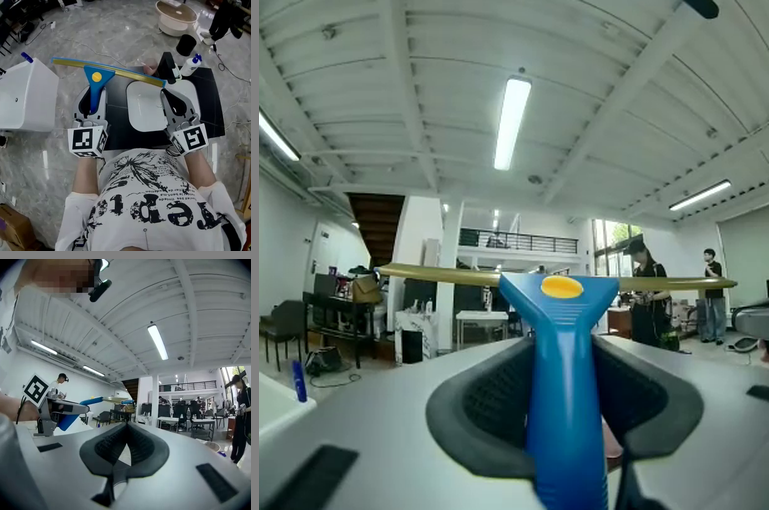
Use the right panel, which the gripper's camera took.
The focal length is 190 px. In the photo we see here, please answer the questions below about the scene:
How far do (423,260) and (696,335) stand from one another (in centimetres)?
675.9

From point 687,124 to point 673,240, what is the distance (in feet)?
13.312

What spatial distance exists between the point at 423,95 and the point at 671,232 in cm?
620.0

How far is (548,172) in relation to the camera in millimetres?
2926

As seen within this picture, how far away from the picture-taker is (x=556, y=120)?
6.153ft

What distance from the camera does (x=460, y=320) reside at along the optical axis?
3.113m

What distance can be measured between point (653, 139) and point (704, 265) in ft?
13.006

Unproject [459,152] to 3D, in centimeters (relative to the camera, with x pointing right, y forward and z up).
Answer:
(-86.6, 263.6, 148.8)

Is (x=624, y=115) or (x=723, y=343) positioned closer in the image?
(x=624, y=115)

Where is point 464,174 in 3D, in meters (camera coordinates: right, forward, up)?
(-0.907, 3.188, 1.387)

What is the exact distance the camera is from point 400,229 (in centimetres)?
341.6

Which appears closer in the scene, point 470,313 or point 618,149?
point 618,149

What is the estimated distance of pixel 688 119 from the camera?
1.289m

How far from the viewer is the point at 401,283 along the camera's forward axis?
3500mm

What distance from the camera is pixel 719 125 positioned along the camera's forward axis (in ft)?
3.750

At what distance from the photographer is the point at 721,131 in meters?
1.197

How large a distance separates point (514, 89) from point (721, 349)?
15.813 ft

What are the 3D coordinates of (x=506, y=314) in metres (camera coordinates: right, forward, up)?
(-0.141, 3.077, -0.976)

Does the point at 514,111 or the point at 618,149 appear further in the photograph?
the point at 618,149

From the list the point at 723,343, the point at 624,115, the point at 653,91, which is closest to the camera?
the point at 653,91

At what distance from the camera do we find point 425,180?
3.320 meters

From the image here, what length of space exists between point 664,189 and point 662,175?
46.4 centimetres

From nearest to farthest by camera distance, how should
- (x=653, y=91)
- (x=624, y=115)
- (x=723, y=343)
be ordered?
(x=653, y=91)
(x=624, y=115)
(x=723, y=343)
